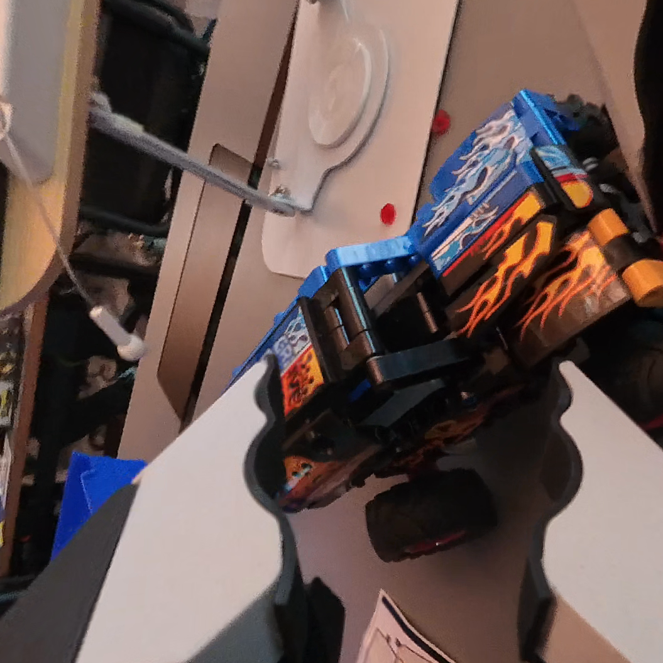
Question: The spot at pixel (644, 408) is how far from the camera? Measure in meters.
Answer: Roughly 0.129 meters.

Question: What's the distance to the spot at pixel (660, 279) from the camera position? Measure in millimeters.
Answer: It's roughly 109 millimeters from the lens.

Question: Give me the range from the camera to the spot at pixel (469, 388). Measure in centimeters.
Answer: About 14.9 centimeters.

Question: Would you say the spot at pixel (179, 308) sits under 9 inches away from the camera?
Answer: No.

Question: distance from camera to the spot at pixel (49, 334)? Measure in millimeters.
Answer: 1751 millimeters or so.

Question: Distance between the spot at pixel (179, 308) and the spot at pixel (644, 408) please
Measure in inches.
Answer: Around 19.8 inches, point to point.

